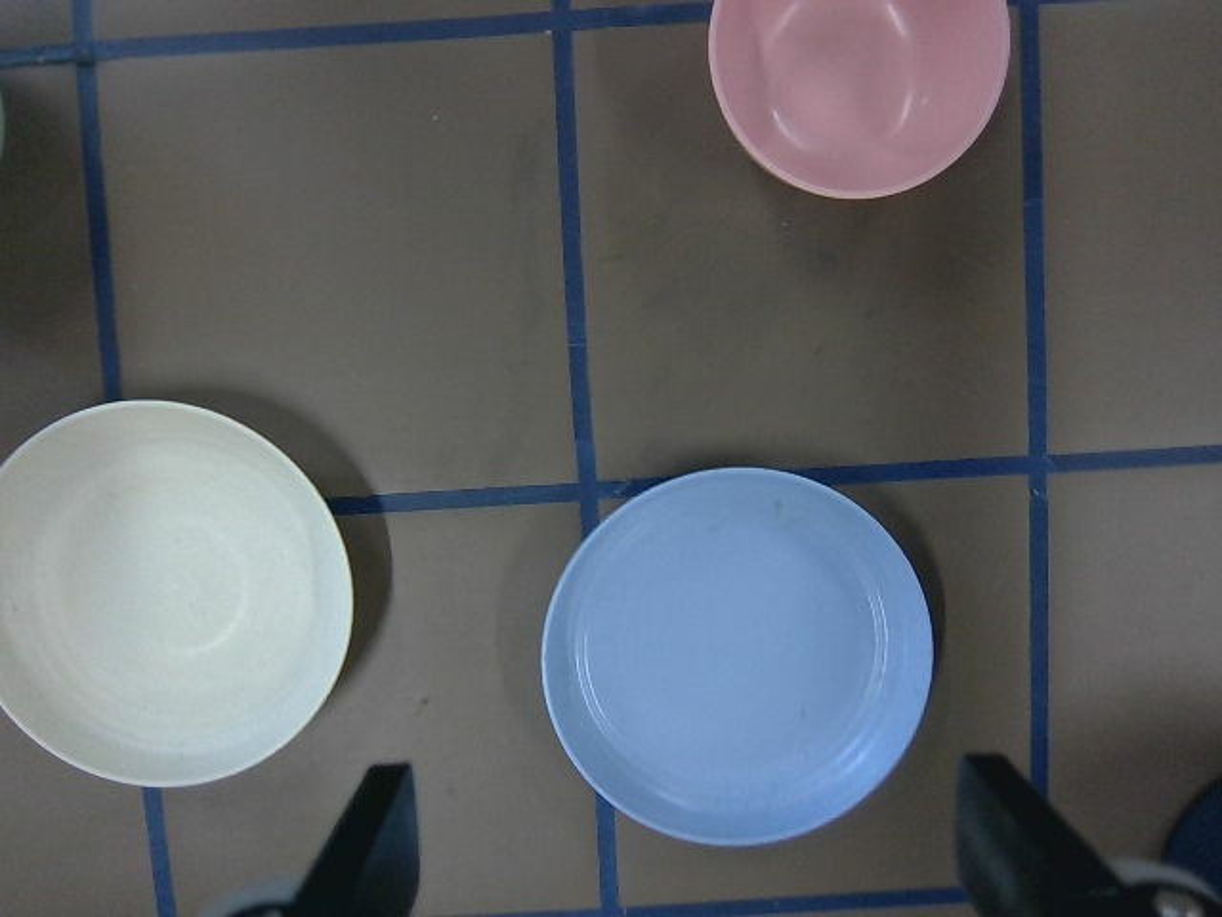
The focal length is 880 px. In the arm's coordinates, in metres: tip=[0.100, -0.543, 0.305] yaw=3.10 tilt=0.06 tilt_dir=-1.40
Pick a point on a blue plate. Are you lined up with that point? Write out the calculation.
Blue plate: at (739, 640)
Spot straight below the gripper: (648, 548)
Offset right in the picture ≈ 0.049 m
Offset up in the picture ≈ -0.052 m
Picture right, in the arm's axes = (cos(yaw), sin(yaw)) = (cos(3.10), sin(3.10)) = (-0.999, 0.042)
Picture up, in the arm's axes = (-sin(yaw), cos(yaw)) = (-0.042, -0.999)
Move = offset right × picture right + offset up × picture up = 0.049 × (-0.999, 0.042) + (-0.052) × (-0.042, -0.999) = (-0.047, 0.054) m
Goal = tip + move = (0.100, -0.543) + (-0.047, 0.054) = (0.053, -0.489) m
Distance to move = √((-0.047)² + 0.054²) = 0.072 m
Lined up (within 0.02 m)? 0.072 ≥ 0.02, so no
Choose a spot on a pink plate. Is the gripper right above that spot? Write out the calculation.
Pink plate: at (850, 96)
Spot straight below the gripper: (648, 548)
Offset right in the picture ≈ 0.108 m
Offset up in the picture ≈ 0.231 m
Picture right, in the arm's axes = (cos(yaw), sin(yaw)) = (cos(3.10), sin(3.10)) = (-0.999, 0.042)
Picture up, in the arm's axes = (-sin(yaw), cos(yaw)) = (-0.042, -0.999)
Move = offset right × picture right + offset up × picture up = 0.108 × (-0.999, 0.042) + 0.231 × (-0.042, -0.999) = (-0.118, -0.226) m
Goal = tip + move = (0.100, -0.543) + (-0.118, -0.226) = (-0.018, -0.769) m
Distance to move = √((-0.118)² + (-0.226)²) = 0.255 m
Lined up (within 0.02 m)? 0.255 ≥ 0.02, so no
